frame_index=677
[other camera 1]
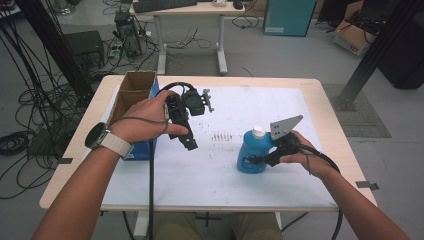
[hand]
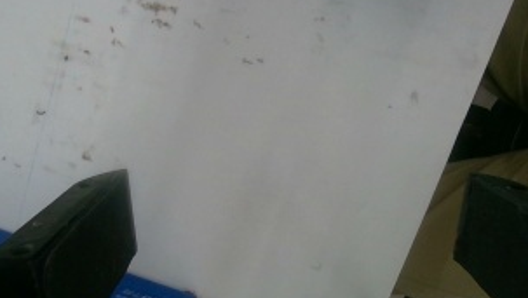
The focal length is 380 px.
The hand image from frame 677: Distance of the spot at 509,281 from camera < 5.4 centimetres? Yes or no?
no

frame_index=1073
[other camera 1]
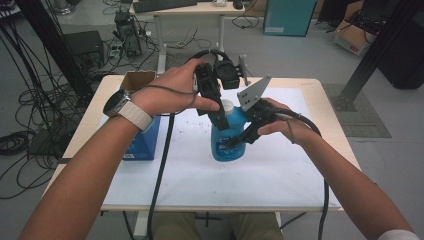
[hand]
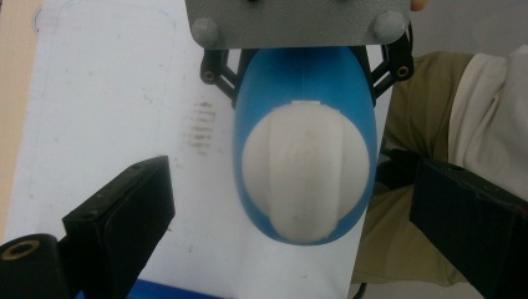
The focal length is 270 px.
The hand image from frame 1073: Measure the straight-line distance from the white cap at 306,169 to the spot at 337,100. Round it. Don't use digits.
three centimetres

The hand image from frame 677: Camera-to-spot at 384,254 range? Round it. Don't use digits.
twenty-nine centimetres

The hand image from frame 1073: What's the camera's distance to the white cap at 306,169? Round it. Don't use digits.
six centimetres

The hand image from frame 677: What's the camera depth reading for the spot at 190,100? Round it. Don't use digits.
twenty-eight centimetres

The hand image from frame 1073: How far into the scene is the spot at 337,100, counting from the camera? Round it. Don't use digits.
seven centimetres

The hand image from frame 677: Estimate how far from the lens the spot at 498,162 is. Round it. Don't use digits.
forty-one centimetres

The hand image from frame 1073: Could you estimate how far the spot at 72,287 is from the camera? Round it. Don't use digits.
seven centimetres

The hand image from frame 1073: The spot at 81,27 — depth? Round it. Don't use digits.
thirty-eight centimetres

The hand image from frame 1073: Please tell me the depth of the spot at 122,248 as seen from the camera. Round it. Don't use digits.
eight centimetres

